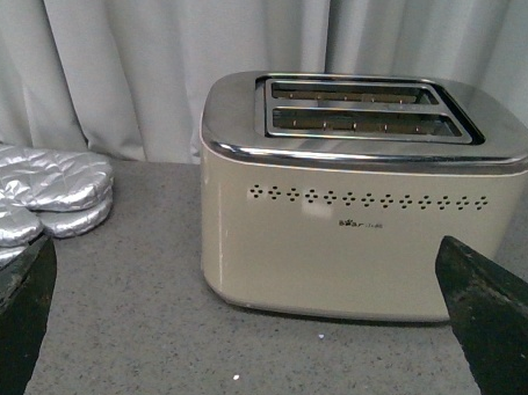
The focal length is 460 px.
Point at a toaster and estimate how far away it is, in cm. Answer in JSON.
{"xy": [362, 196], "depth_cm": 32.8}
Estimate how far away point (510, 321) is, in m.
0.078
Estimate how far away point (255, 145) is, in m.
0.329
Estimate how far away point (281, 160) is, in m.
0.321
